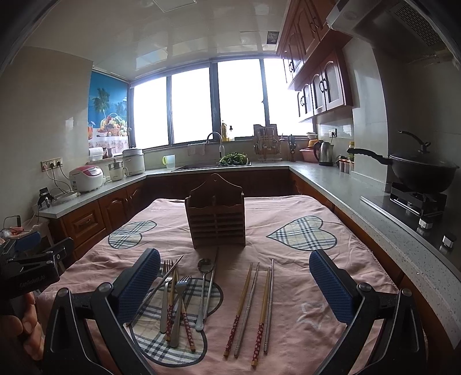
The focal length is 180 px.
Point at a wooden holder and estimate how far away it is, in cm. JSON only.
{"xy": [215, 206], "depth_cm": 43.5}
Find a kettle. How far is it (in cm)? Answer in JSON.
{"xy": [322, 150], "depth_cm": 148.9}
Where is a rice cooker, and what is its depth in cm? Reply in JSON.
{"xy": [87, 177], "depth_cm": 105.8}
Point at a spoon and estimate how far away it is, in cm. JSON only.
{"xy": [205, 266], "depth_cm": 36.4}
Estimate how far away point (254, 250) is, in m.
0.438
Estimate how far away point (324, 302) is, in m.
0.239
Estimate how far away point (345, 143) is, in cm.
136.5
